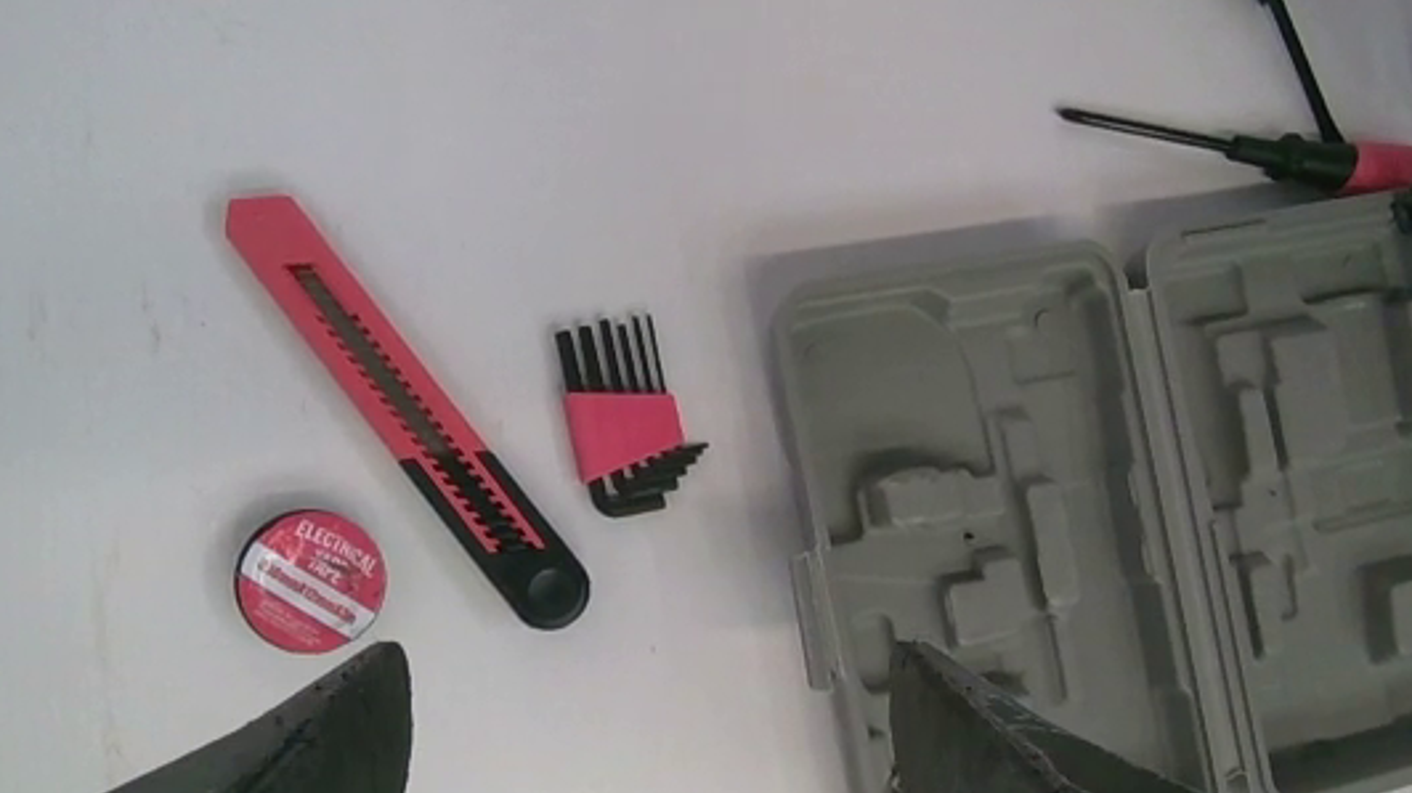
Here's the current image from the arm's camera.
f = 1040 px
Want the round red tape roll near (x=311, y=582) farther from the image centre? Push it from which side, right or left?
Right.
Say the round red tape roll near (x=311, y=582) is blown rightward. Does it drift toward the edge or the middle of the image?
The middle.
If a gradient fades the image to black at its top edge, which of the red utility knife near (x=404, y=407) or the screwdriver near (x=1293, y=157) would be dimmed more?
The screwdriver.
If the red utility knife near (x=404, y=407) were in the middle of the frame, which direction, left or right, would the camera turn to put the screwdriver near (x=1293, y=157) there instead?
Right.
